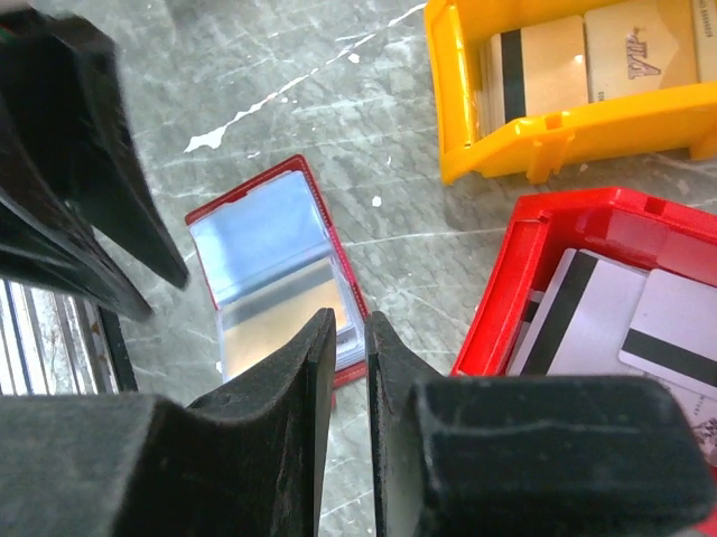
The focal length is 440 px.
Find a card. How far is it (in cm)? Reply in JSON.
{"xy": [670, 341], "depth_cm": 22.9}
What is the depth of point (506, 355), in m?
0.249
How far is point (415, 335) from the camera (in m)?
0.280
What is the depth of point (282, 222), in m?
0.306
